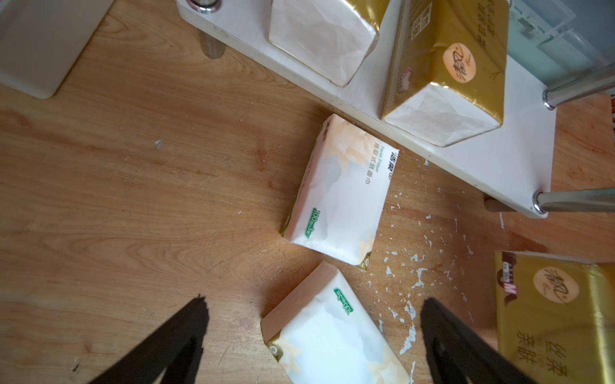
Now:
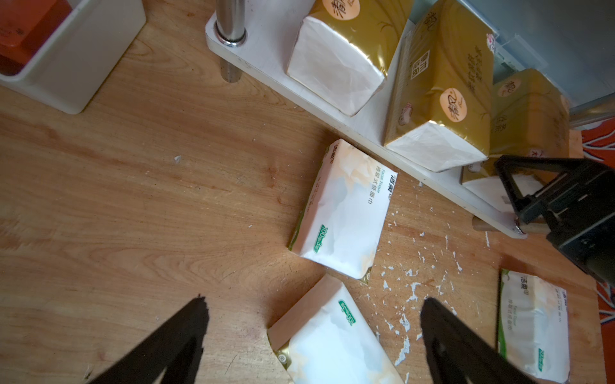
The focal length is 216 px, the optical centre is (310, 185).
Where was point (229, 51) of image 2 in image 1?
[203, 18]
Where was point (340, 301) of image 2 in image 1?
[336, 290]
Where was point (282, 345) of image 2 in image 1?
[272, 336]
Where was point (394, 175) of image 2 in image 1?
[395, 152]
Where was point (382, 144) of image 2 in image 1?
[380, 117]
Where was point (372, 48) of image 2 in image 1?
out of view
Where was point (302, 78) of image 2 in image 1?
[285, 44]
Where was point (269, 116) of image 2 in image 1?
[257, 94]
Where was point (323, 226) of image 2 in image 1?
[315, 209]
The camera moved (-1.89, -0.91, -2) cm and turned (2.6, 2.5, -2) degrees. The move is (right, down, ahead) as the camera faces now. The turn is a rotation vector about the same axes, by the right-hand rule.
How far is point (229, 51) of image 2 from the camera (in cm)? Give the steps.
Match in image 1: (203, 18)
Lens distortion: small, but non-square pixels can throw off triangulation
Depth ≈ 21.0 cm
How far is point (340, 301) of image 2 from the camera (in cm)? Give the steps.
Match in image 1: (336, 290)
Lens distortion: small, but non-square pixels can throw off triangulation
Depth ≈ 22.0 cm
